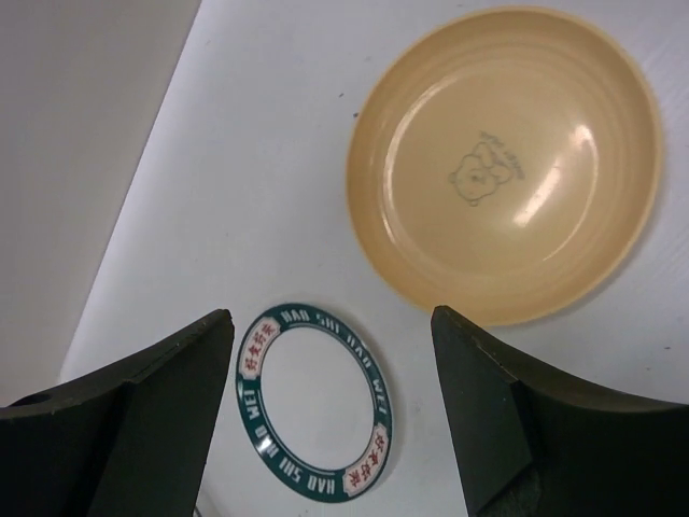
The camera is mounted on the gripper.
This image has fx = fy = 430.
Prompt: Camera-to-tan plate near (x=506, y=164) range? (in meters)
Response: 0.263

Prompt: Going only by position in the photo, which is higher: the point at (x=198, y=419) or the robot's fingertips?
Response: the robot's fingertips

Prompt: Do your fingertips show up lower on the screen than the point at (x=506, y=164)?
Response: yes

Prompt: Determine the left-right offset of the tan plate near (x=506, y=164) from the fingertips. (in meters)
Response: right: 0.105

